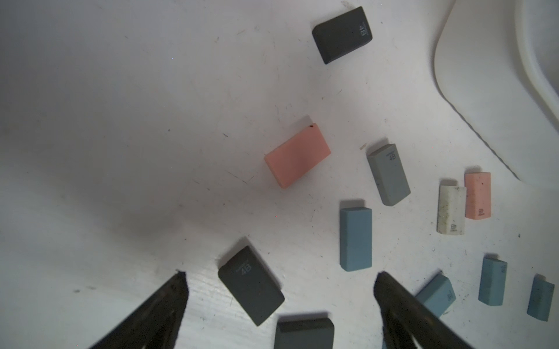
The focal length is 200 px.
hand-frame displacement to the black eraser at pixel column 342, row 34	4.8 cm to the right, 10.7 cm up, 11.2 cm forward
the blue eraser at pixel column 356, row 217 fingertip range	8.6 cm
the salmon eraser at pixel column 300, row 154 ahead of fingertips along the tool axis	6.6 cm
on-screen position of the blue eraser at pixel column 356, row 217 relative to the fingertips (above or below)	above
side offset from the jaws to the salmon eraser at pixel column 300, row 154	1.5 cm to the right
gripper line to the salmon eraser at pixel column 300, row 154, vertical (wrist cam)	3.5 cm up
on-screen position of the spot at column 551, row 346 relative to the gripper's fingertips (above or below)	below
